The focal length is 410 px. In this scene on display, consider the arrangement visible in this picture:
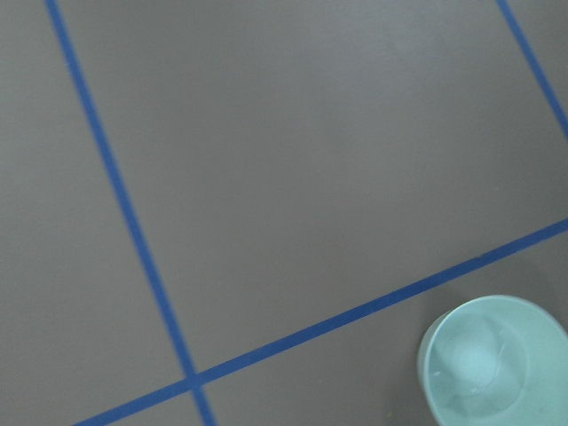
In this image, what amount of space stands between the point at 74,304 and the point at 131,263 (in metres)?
0.061

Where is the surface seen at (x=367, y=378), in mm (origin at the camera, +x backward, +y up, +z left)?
(-364, -145, -74)

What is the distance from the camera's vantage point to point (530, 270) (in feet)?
1.237

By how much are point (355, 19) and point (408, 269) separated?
9.49 inches

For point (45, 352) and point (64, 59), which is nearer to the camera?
point (45, 352)

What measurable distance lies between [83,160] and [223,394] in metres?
0.243

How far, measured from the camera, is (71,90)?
379 mm

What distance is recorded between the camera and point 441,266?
1.227 feet

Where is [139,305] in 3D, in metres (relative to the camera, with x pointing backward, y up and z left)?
(-0.363, -0.080, 0.127)

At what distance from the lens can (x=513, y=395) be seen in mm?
351

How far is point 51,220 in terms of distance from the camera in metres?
0.368

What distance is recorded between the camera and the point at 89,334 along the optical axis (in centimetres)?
36.0

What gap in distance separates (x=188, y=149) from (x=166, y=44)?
10.2cm

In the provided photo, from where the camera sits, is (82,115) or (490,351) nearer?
(490,351)

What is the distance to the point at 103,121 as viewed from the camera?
0.377m

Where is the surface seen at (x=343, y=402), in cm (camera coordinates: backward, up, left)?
(-36.2, -16.5, -5.2)

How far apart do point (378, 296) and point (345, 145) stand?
0.462ft

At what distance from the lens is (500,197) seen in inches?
15.02

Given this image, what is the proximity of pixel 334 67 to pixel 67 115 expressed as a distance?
0.250m

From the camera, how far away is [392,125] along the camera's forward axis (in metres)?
0.384

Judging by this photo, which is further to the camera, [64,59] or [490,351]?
[64,59]
